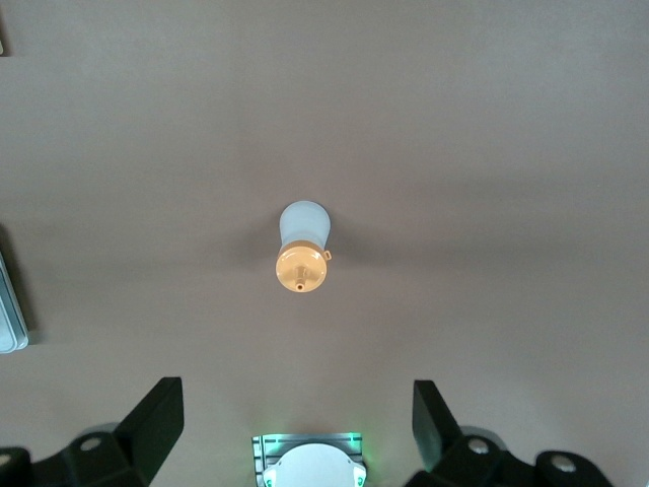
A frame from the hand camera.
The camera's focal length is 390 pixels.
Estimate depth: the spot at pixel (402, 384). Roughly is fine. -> Around 26 inches
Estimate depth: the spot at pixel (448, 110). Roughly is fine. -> Around 20 inches
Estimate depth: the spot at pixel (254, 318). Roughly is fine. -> Around 24 inches
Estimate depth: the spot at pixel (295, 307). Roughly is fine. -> Around 24 inches
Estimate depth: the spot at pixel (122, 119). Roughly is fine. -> Around 20 inches
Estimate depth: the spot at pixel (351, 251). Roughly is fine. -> Around 23 inches
